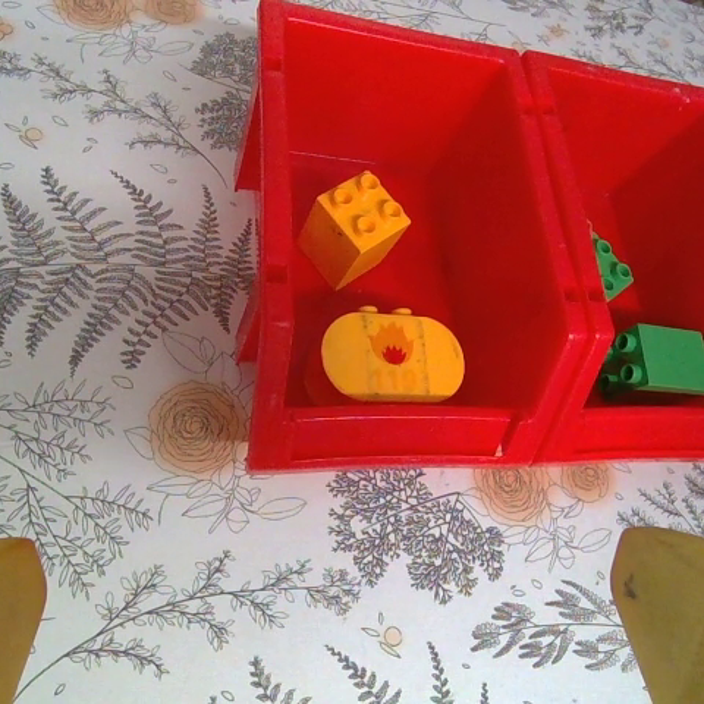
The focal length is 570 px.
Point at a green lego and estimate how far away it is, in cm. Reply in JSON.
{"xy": [651, 358], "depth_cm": 27.1}
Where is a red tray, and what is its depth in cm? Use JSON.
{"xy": [502, 172], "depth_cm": 25.1}
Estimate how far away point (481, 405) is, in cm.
25.8
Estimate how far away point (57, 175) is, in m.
0.264
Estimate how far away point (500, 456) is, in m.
0.236
